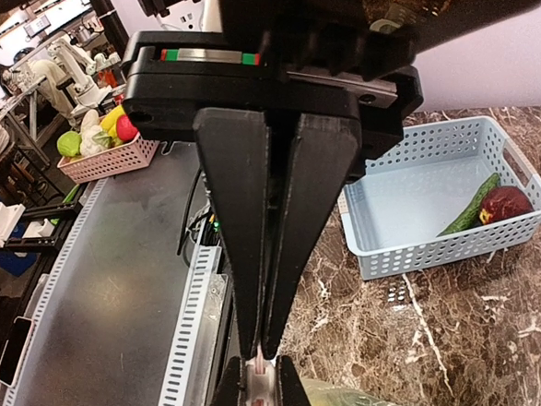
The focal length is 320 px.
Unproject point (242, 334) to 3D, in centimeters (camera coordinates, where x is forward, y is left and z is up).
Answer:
(9.3, 0.8, -4.1)

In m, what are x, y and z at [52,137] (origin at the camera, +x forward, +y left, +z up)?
(3.235, 2.713, 0.839)

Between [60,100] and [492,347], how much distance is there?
12.651 feet

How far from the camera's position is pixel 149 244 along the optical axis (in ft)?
1.806

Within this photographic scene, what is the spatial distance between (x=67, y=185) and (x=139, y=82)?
293.9 cm

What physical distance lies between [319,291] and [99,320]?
0.370 m

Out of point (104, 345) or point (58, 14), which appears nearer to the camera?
point (104, 345)

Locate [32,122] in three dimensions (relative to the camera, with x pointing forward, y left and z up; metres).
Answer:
(2.710, 2.597, 0.904)

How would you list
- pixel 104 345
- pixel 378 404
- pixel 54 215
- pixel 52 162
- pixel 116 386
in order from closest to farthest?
pixel 378 404 → pixel 116 386 → pixel 104 345 → pixel 54 215 → pixel 52 162

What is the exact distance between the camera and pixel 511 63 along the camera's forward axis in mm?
512

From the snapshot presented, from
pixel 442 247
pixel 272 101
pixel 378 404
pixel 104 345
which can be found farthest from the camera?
pixel 104 345

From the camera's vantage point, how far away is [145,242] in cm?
55.6

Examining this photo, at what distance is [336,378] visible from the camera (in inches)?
12.88

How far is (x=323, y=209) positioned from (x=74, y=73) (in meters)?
1.310

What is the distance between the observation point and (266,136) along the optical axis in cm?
8.3

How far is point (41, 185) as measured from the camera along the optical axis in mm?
2484

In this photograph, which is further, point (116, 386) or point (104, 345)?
point (104, 345)

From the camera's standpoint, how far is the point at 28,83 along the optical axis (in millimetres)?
2597

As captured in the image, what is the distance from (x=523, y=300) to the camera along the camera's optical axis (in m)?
0.310

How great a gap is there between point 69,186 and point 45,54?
183.7cm

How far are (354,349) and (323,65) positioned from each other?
1.139 ft

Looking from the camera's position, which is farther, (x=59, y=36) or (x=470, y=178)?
(x=59, y=36)

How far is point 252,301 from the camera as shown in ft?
0.296
